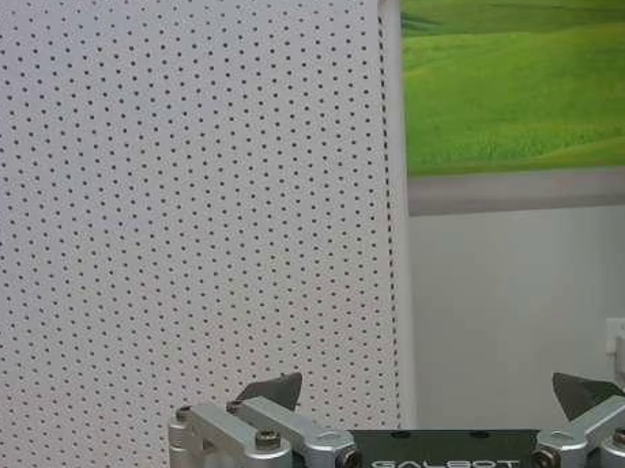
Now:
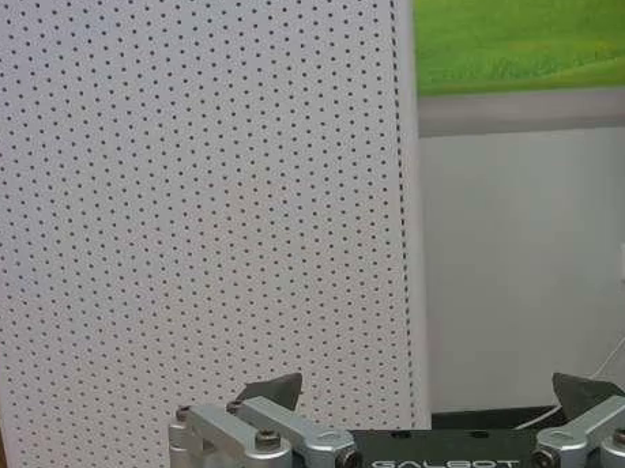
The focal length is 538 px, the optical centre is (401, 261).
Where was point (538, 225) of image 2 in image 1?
[525, 300]
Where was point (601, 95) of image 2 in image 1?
[586, 176]
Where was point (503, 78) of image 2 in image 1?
[491, 159]
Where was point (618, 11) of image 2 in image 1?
[604, 95]
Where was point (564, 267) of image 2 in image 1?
[550, 341]
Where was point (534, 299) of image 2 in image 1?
[521, 372]
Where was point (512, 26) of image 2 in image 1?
[500, 109]
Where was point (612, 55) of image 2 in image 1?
[597, 137]
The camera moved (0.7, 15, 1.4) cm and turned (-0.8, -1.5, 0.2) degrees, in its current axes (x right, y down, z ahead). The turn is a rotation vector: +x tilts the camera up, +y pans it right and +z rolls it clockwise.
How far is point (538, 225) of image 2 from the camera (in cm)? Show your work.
In image 1: (525, 300)
Lens distortion: small
Without the rotation = (525, 300) rotated by (0.8, 1.5, -0.2) degrees = (540, 292)
Disparity in y = 292 - 225 = 67 px
Pixels from centre = 292 - 261 = 31 px
Depth = (focal length * move down - pixels from centre * move ahead) / disparity = (538 * 15 - 31 * 1.4) / 67 = (8070 - 43.4) / 67 = 8026.6 / 67 = 119.8 cm
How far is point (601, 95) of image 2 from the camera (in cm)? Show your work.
In image 1: (586, 176)
Lens distortion: small
Without the rotation = (586, 176) rotated by (0.8, 1.5, -0.2) degrees = (602, 167)
Disparity in y = 167 - 95 = 72 px
Pixels from centre = 167 - 261 = -94 px
Depth = (focal length * move down - pixels from centre * move ahead) / disparity = (538 * 15 - (-94) * 1.4) / 72 = (8070 - (-131.6)) / 72 = 8201.6 / 72 = 113.9 cm
